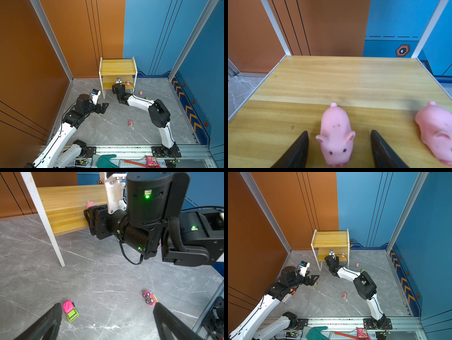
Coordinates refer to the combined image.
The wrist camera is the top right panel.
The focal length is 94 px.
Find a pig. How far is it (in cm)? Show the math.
Pixel: (336, 135)
Endpoints: (319, 142), (351, 128)
Size in pixels = sqrt((351 - 319)^2 + (142 - 128)^2) = 35 px
Physical size: about 2.9 cm
Distance = focal length * physical size / size in pixels = 94 * 2.9 / 35 = 7.8 cm
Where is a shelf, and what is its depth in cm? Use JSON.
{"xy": [339, 81], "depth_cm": 15.9}
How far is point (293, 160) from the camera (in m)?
0.065
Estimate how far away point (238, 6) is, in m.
0.284
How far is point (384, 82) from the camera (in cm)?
15.5
